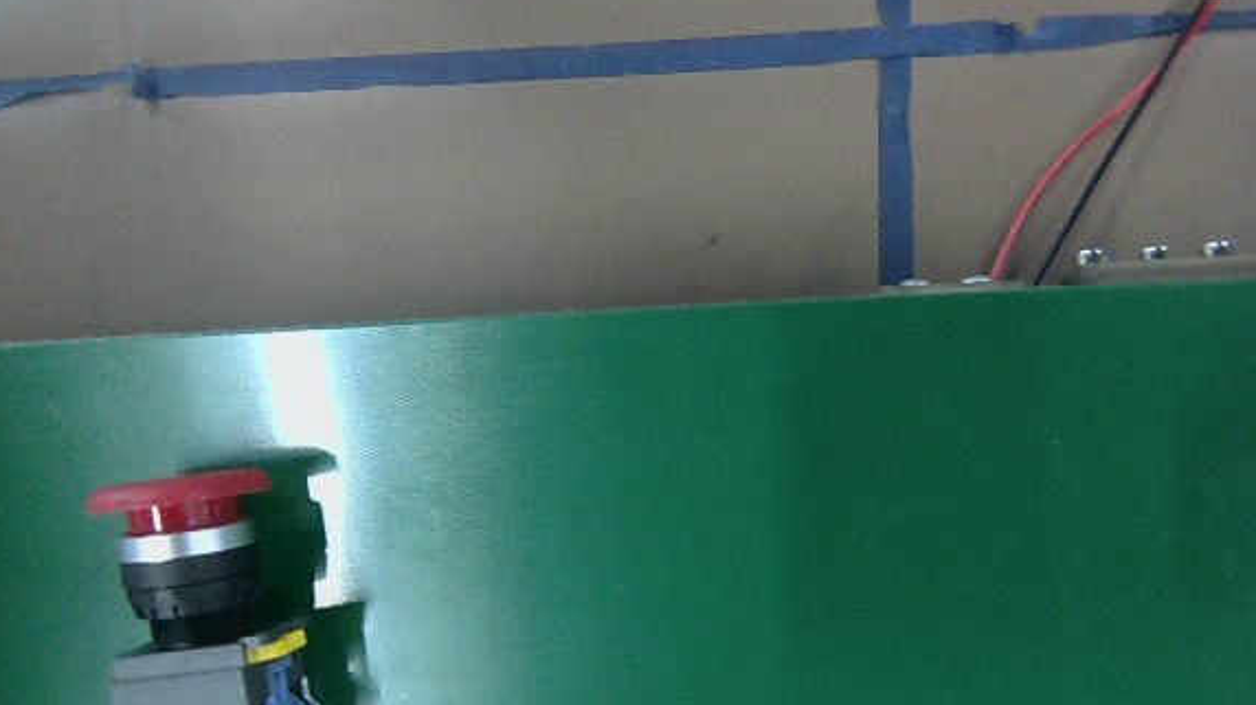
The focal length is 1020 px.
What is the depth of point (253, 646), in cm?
23.1
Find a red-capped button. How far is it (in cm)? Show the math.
Location: (187, 501)
Endpoints: (176, 476), (183, 531)
Size in the image = √((183 − 176)² + (531 − 476)²) = 55 px
Physical size ≈ 1.3 cm
Depth = focal length × physical size / size in the image = 1020 × 1.3 / 55 = 24.1 cm
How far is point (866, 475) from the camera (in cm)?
23.7
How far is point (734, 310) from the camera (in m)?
0.238
